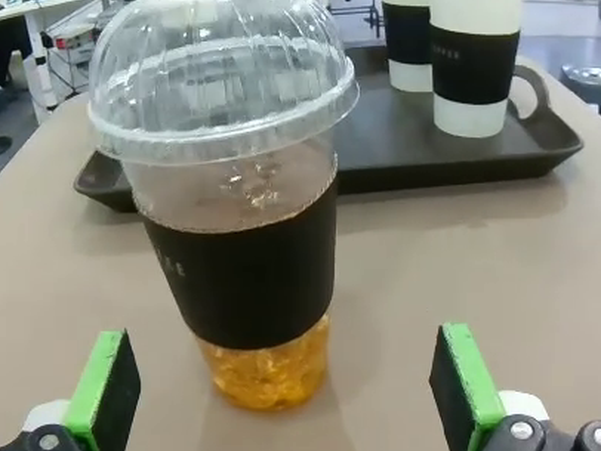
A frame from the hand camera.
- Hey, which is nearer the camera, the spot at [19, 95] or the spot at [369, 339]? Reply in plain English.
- The spot at [369, 339] sits closer.
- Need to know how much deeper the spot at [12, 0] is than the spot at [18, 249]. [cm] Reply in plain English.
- Depth difference is 149.5 centimetres.
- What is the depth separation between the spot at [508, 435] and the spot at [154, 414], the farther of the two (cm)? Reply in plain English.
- Roughly 14.5 centimetres farther from the camera.
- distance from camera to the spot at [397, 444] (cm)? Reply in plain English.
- About 21.5 centimetres from the camera.
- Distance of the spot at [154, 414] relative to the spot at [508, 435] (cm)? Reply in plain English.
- It comes to 18.7 centimetres.
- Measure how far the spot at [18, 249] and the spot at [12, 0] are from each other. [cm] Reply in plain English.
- Best guess: 201.9 centimetres.
